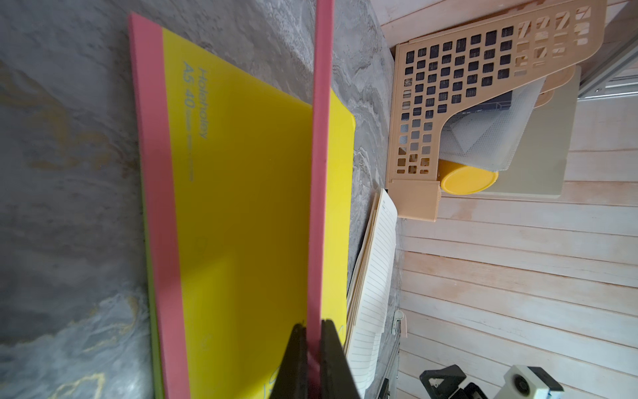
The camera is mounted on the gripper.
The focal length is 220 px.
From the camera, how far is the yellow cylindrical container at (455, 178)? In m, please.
0.436 metres
